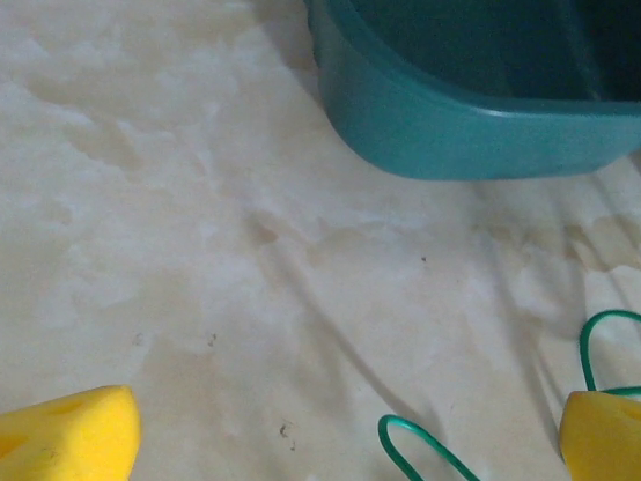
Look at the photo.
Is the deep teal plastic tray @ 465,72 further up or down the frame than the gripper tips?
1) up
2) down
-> 1)
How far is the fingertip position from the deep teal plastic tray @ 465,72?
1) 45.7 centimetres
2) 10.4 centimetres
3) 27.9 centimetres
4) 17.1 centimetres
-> 4)
